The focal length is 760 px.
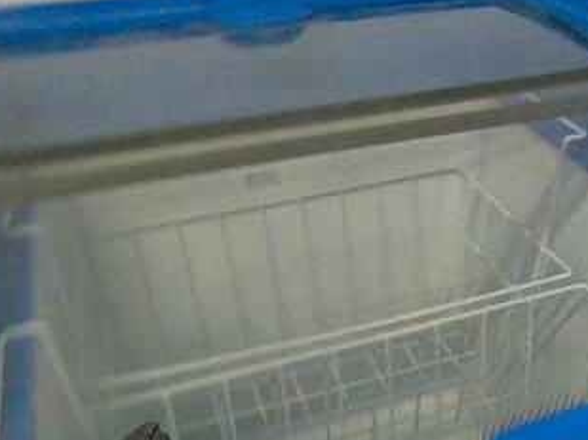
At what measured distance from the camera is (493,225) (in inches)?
29.44

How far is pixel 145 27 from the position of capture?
0.64 m

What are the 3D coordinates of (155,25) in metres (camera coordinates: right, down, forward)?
(-0.108, -0.153, 0.646)

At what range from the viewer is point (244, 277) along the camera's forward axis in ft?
2.33

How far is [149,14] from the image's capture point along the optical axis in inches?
25.25

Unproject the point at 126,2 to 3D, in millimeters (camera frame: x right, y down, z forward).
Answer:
(-130, -170, 648)

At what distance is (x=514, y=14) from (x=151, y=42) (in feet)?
1.01

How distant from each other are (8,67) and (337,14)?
0.27 meters

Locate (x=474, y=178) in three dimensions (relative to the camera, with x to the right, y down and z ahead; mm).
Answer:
(173, -40, 720)

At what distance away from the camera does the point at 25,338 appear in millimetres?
410

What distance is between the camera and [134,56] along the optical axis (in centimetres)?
58.7

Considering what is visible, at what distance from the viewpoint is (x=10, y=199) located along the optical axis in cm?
40.5

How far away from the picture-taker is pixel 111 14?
0.64 meters

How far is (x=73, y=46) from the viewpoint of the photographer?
23.90 inches
